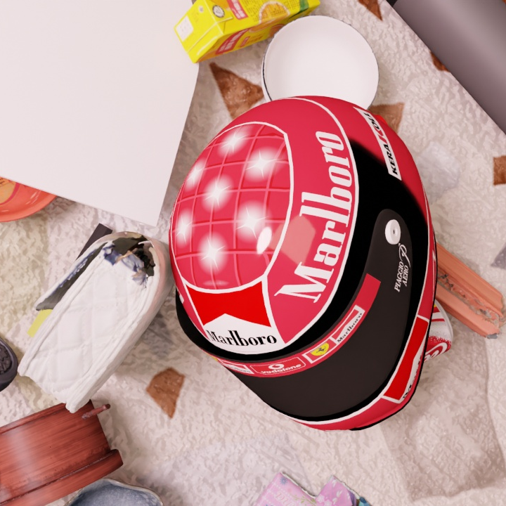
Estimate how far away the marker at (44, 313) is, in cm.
61.3
